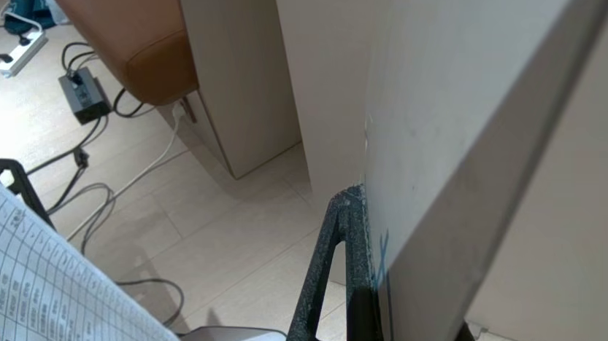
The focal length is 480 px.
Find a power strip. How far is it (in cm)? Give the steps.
Position in the image: (25, 50)
Edge pixels: (2, 74), (43, 33)
Size in pixels = √((43 − 2)² + (74 − 33)²) = 58 px
Real size ≈ 22.0 cm
Distance from the camera = focal length × real size ÷ size in pixels = 480 × 22.0 ÷ 58 = 182.1 cm
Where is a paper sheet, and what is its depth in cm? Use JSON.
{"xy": [2, 291], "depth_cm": 28.3}
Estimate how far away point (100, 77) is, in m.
1.608
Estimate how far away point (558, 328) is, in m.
0.835
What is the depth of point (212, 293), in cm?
111.6
